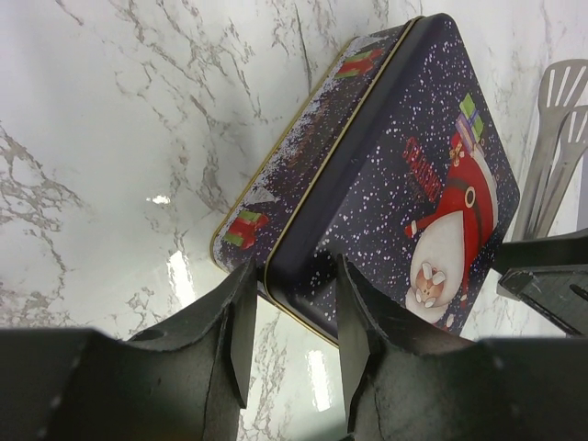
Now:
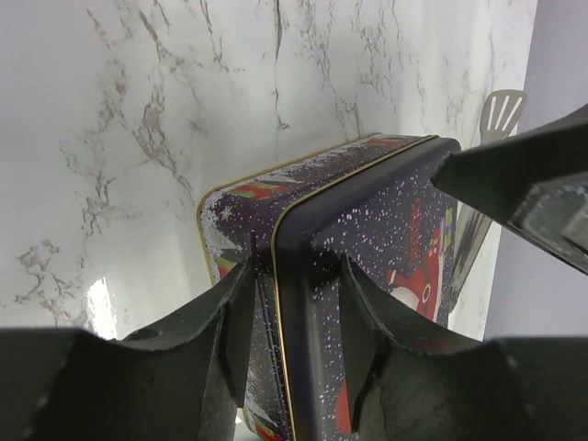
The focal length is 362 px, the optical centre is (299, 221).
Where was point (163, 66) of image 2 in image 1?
[214, 133]
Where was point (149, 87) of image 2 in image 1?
[204, 153]
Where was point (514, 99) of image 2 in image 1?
[577, 69]
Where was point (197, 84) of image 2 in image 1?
[242, 140]
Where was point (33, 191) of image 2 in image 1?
[131, 252]
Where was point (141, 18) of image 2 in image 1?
[192, 101]
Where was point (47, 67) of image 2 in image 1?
[130, 159]
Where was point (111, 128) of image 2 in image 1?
[180, 192]
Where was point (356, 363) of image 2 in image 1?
on the gripper
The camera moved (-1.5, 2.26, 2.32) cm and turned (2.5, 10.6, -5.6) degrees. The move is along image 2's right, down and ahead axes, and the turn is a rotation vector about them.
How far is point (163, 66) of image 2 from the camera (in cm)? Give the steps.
Match in image 1: (214, 133)
Lens distortion: small
With the camera's turn undone = (214, 133) rotated by (-2.5, -10.6, 5.6) degrees = (150, 133)
Disparity in y = 133 − 66 = 67 px
Pixels from centre = 133 − 221 = -88 px
Depth = (focal length × move down − pixels from centre × move ahead) / disparity = (362 × 2.26 − (-88) × 2.32) / 67 = (818.12 − (-204.16)) / 67 = 1022.28 / 67 = 15.3 cm
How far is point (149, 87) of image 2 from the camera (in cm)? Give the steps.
Match in image 1: (204, 153)
Lens distortion: small
With the camera's turn undone = (204, 153) rotated by (-2.5, -10.6, 5.6) degrees = (136, 152)
Disparity in y = 152 − 87 = 65 px
Pixels from centre = 152 − 221 = -69 px
Depth = (focal length × move down − pixels from centre × move ahead) / disparity = (362 × 2.26 − (-69) × 2.32) / 65 = (818.12 − (-160.08)) / 65 = 978.2 / 65 = 15.0 cm
